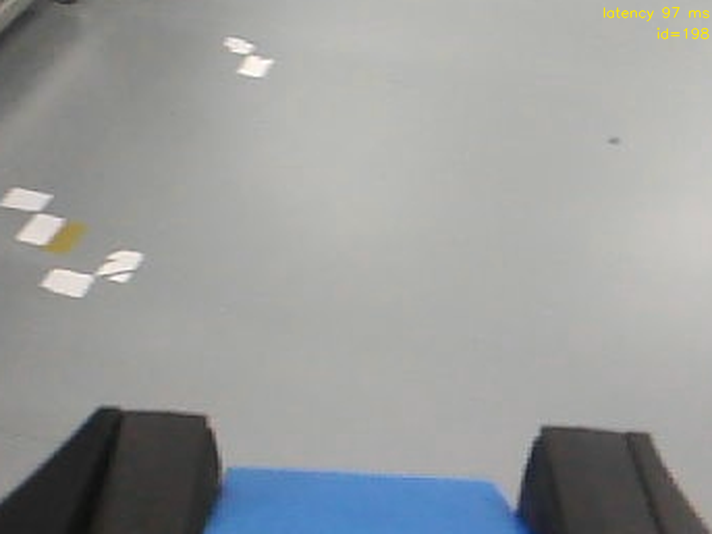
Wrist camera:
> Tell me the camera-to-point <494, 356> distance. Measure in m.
1.39
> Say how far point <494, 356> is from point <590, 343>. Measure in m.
0.14
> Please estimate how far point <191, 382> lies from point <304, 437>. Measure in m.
0.17
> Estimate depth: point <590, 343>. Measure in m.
1.41
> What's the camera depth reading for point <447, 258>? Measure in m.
1.53
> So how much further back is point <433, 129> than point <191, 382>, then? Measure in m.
0.45
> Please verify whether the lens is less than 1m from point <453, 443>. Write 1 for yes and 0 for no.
0
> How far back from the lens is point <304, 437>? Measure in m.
1.28
